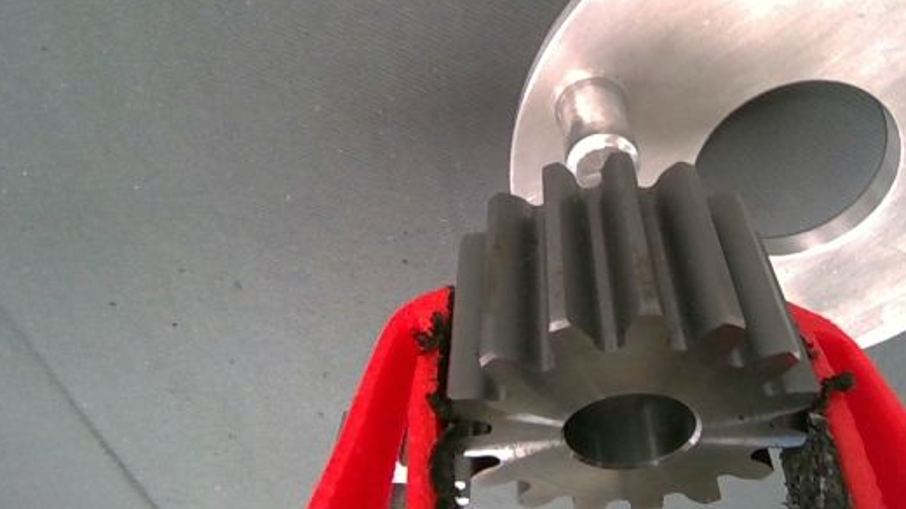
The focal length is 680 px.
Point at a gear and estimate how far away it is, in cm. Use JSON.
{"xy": [629, 365], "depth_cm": 7.0}
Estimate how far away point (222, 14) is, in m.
0.14
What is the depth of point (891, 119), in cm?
15.5
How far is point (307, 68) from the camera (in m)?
0.15
